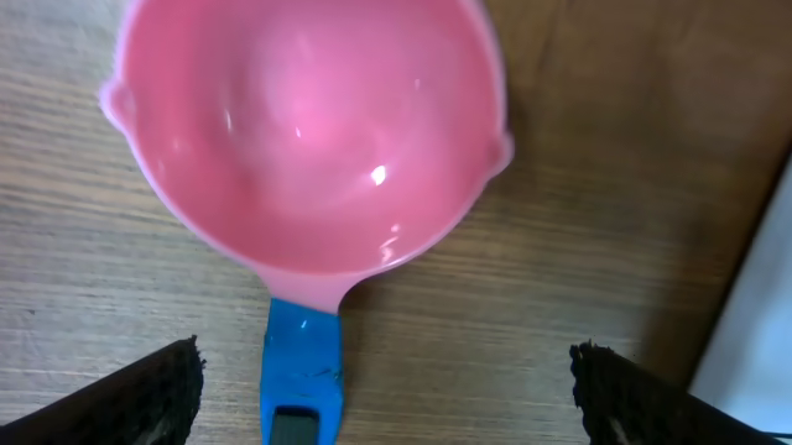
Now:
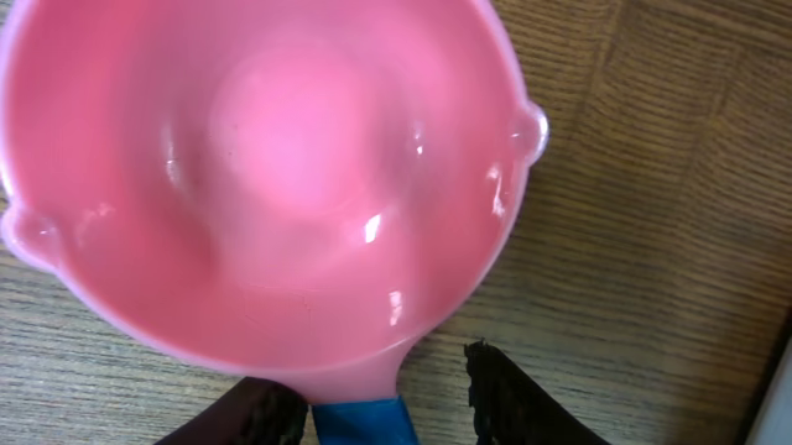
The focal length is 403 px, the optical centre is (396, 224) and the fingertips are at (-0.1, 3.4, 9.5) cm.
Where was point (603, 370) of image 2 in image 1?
[579, 278]
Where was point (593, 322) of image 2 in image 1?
[567, 237]
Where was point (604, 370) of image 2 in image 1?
[580, 278]
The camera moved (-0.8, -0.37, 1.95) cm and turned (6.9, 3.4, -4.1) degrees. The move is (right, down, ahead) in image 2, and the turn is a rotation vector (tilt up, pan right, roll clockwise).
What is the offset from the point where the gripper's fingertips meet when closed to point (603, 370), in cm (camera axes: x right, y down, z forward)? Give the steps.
In image 1: (579, 278)
Lens distortion: small
Without the rotation = (579, 278) rotated by (-6.9, -3.4, 4.1) degrees = (549, 339)
Parallax in x = 549 - 603 = -54 px
Pixels from centre = 549 - 396 = 153 px
Depth = (focal length * move right - pixels from centre * move ahead) / parallax = (403 * (-0.8) - 153 * 1.95) / (-54) = (-322.4 - 298.35) / (-54) = -620.75 / (-54) = 11.5 cm
Right of the camera = (x - centre x) * depth / focal length = (603 - 396) * 11.5 / 403 = 5.9 cm
Down from the camera = (y - centre y) * depth / focal length = (370 - 224) * 11.5 / 403 = 4.2 cm
Offset = (right, down, depth) - fingertips = (5.9, 4.2, 11.5) - (-0.1, 3.4, 9.5) = (6.0, 0.8, 2.0) cm
Between the fingers? no
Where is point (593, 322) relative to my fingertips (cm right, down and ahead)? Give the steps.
In image 1: (567, 237)
Lens distortion: small
Without the rotation = (567, 237) rotated by (-6.9, -3.4, 4.1) degrees = (538, 296)
Parallax in x = 538 - 593 = -55 px
Pixels from centre = 538 - 396 = 142 px
Depth = (focal length * move right - pixels from centre * move ahead) / parallax = (403 * (-0.8) - 142 * 1.95) / (-55) = (-322.4 - 276.9) / (-55) = -599.3 / (-55) = 10.9 cm
Right of the camera = (x - centre x) * depth / focal length = (593 - 396) * 10.9 / 403 = 5.3 cm
Down from the camera = (y - centre y) * depth / focal length = (322 - 224) * 10.9 / 403 = 2.7 cm
Offset = (right, down, depth) - fingertips = (5.3, 2.7, 10.9) - (-0.1, 3.4, 9.5) = (5.4, -0.7, 1.4) cm
Between the fingers? no
